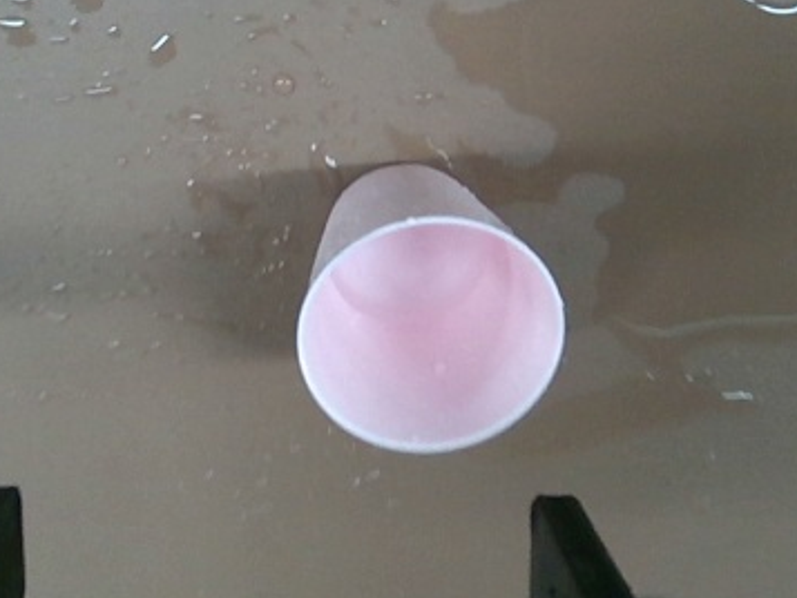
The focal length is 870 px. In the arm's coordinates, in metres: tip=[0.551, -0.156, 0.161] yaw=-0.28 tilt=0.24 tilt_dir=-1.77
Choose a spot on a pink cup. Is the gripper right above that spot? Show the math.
Pink cup: pixel (431, 315)
Going straight down, the gripper lands at: (296, 233)
Offset right in the image ≈ 0.049 m
Offset up in the image ≈ -0.027 m
Image right, in the arm's axes = (cos(yaw), sin(yaw)) = (cos(-0.28), sin(-0.28)) = (0.961, -0.276)
Image up, in the arm's axes = (-sin(yaw), cos(yaw)) = (0.276, 0.961)
Move = offset right · image right + offset up · image up = 0.049 · (0.961, -0.276) + (-0.027) · (0.276, 0.961) = (0.040, -0.039) m
Target = tip + move = (0.551, -0.156) + (0.040, -0.039) = (0.591, -0.195) m
Length of the move = √(0.040² + (-0.039)²) = 0.056 m
Lined up (within 0.02 m)? 0.056 ≥ 0.02, so no
